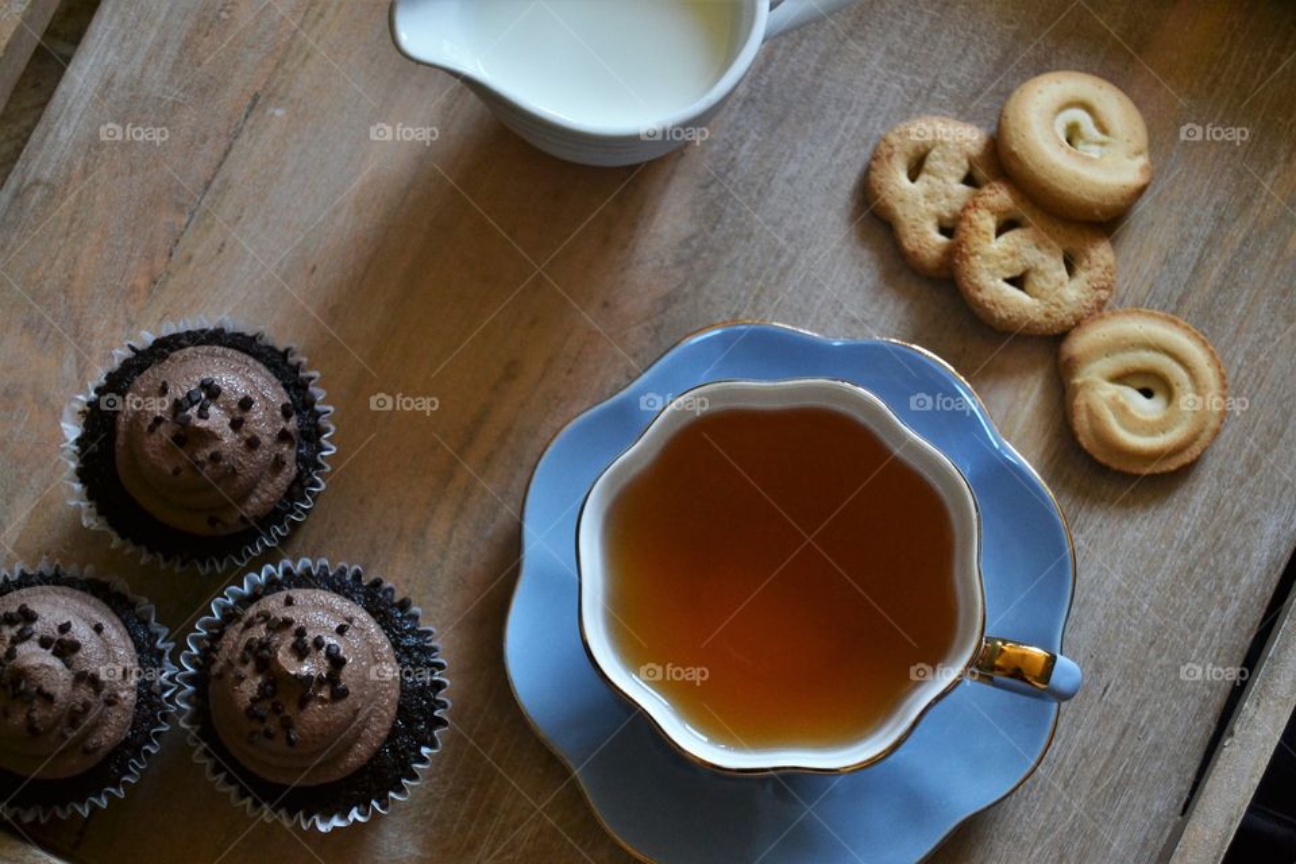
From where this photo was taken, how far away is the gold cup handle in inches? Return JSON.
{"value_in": 16.6}

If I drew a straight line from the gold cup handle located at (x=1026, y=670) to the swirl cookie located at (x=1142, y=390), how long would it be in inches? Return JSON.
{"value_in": 4.2}

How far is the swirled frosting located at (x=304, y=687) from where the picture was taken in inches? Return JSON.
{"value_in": 17.0}

